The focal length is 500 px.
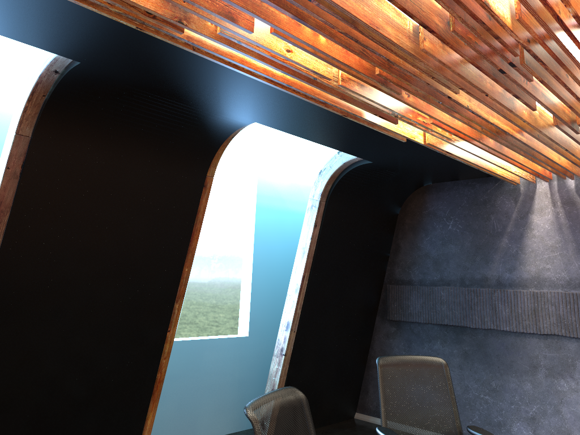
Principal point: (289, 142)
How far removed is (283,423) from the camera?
7.23 feet

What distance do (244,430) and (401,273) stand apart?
273 centimetres

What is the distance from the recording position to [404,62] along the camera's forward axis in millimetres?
2858

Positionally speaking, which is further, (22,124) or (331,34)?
(22,124)

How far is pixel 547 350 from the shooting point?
5.28 meters

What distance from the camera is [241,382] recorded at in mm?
5997

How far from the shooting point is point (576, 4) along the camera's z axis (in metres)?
2.21

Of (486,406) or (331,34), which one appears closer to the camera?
(331,34)

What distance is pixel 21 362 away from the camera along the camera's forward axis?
3.64m

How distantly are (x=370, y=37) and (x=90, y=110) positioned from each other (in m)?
2.26

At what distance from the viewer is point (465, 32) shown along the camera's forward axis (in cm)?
247

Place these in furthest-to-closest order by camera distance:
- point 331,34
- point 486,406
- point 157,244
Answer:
point 486,406 > point 157,244 > point 331,34

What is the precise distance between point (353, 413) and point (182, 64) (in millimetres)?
5580

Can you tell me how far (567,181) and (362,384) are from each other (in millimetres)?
3707

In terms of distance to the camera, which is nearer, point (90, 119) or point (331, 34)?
point (331, 34)

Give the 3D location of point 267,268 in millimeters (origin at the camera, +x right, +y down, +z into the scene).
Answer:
(-304, 1662, 6592)

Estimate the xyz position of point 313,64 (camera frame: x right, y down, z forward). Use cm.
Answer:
(14, -46, 291)

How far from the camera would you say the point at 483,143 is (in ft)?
13.8

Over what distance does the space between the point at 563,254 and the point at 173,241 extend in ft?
13.5

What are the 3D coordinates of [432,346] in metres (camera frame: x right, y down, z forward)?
(1.76, 2.52, 6.14)

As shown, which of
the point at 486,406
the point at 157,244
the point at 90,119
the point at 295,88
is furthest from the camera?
the point at 486,406

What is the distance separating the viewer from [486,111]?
12.0ft

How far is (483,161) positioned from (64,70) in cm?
394
